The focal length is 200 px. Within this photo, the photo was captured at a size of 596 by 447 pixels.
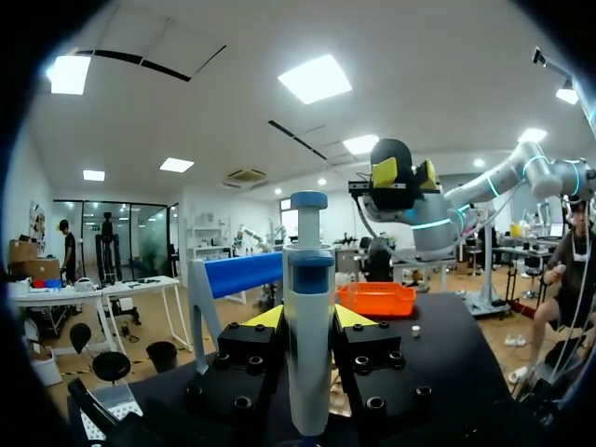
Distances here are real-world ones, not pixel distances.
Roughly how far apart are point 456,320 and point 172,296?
439.9 cm

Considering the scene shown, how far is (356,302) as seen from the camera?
0.676 metres

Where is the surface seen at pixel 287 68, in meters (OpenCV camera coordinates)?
(-0.202, -1.598, 1.412)

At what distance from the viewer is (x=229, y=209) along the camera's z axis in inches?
205.93

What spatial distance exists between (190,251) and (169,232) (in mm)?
1533

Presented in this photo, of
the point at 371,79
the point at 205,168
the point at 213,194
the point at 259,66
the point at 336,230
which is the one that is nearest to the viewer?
the point at 259,66

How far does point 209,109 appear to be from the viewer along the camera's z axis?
1818mm

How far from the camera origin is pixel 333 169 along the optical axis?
4.310 m

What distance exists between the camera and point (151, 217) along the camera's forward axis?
437.0 cm

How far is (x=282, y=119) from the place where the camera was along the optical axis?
233.4cm

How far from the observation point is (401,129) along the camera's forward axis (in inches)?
102.94

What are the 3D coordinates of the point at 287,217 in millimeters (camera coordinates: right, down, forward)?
(-689, -529, 6532)

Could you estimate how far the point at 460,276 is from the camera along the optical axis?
3.218 meters

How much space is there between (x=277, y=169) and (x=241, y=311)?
3.036m

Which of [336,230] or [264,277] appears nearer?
[264,277]

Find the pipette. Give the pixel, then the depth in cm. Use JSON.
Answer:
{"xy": [307, 345], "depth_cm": 8.9}

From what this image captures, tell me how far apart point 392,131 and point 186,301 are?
4.706 metres

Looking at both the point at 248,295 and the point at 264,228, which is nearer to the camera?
the point at 248,295
